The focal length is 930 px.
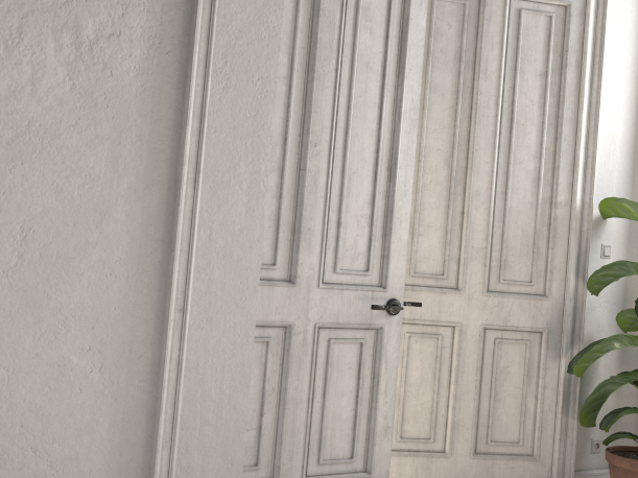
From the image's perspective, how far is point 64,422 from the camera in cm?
352

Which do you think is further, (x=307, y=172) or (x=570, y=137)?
(x=570, y=137)

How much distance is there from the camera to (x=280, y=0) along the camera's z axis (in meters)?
3.93

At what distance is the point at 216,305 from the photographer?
3827mm

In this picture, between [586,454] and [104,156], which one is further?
[586,454]

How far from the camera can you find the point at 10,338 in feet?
11.2

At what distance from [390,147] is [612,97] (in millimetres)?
1544

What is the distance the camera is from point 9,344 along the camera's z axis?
3.41 m

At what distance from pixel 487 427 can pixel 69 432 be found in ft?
7.46

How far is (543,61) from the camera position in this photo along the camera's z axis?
194 inches

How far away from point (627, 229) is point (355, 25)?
2068 mm

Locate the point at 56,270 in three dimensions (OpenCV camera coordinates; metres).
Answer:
(-0.96, 0.12, 3.48)

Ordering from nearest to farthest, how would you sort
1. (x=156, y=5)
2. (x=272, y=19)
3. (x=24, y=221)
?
(x=24, y=221) < (x=156, y=5) < (x=272, y=19)

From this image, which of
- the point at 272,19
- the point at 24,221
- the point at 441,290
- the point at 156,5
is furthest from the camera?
the point at 441,290

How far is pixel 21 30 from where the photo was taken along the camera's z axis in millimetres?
3381

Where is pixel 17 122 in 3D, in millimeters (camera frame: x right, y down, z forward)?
(-1079, -419, 3388)

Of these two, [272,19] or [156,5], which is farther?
[272,19]

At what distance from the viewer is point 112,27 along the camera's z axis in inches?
140

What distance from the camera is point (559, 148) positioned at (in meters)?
4.92

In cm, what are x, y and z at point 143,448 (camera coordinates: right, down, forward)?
(-68, 81, 369)

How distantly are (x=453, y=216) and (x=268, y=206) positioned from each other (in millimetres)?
1263

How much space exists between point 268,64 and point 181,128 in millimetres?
490

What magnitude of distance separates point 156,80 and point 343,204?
102cm
